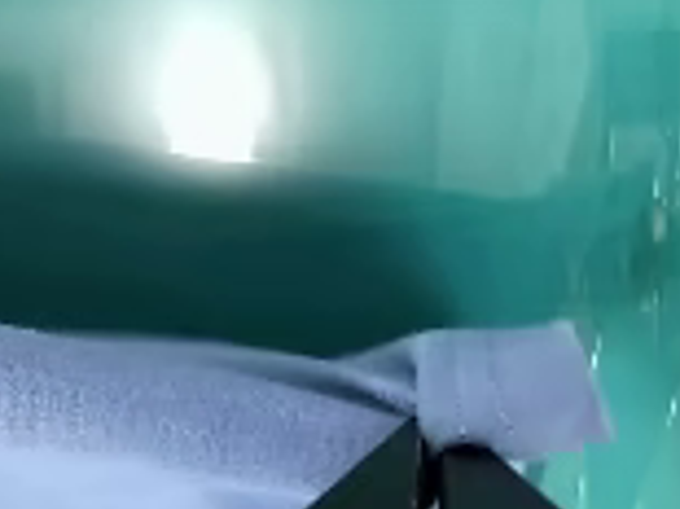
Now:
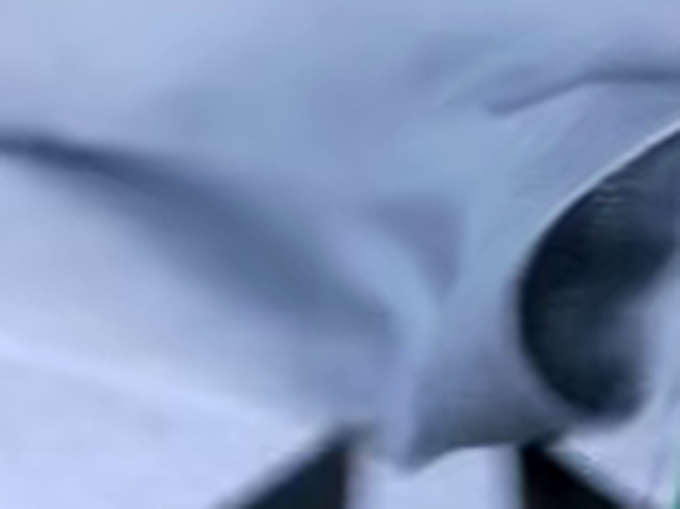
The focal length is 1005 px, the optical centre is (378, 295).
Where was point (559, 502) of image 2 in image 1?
on the gripper
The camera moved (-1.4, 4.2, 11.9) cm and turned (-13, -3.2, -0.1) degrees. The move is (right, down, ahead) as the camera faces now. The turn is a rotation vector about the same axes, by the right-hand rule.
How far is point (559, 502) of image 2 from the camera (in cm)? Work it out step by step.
Match in image 1: it moves with the camera, so can't triangulate
Depth ≈ 13.6 cm
